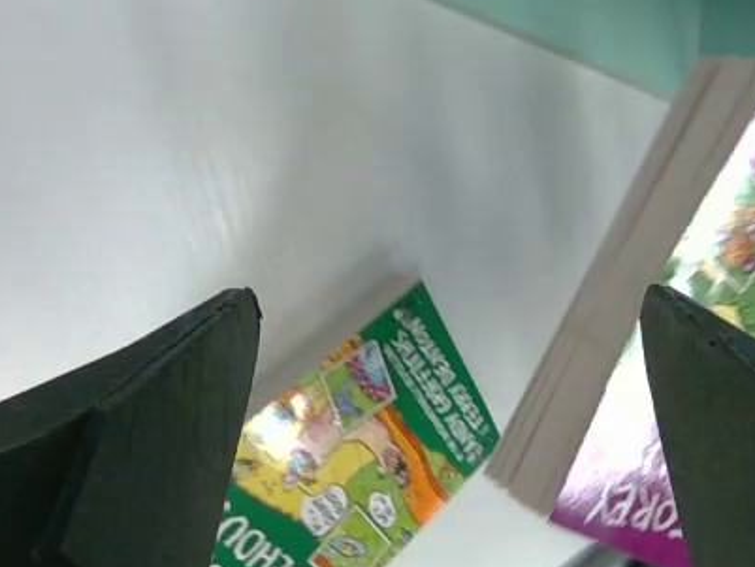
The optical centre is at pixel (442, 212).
**Question:** Relative to the point where the closed fingertips meet, find the position of the green book along the camera axes x right, y down, z forward. Give the answer in centimeters.
**Answer:** (-5.0, 11.6, 25.8)

